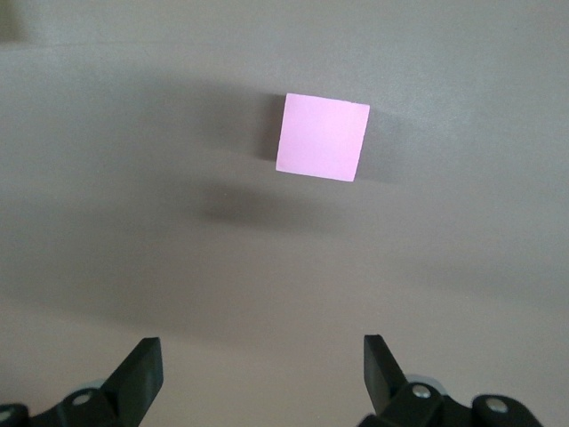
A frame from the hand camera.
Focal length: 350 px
(1) Check: the spot at (504, 46) nearer than 0.4 m to camera?
A. Yes
B. No
Solution: A
(2) Along the viewing direction, how far away is the spot at (438, 128)?
A. 0.104 m
B. 0.179 m
C. 0.308 m
D. 0.061 m
Solution: C
(3) Can you tell how far the spot at (63, 165) is from the camera?
A. 0.617 m
B. 0.340 m
Solution: B
(4) distance the spot at (502, 56) and the spot at (63, 165)
A. 1.048 m
B. 0.417 m
C. 0.661 m
D. 1.662 m
Solution: B
(5) please estimate depth for the spot at (516, 97)
A. 0.064 m
B. 0.137 m
C. 0.029 m
D. 0.296 m
Solution: D
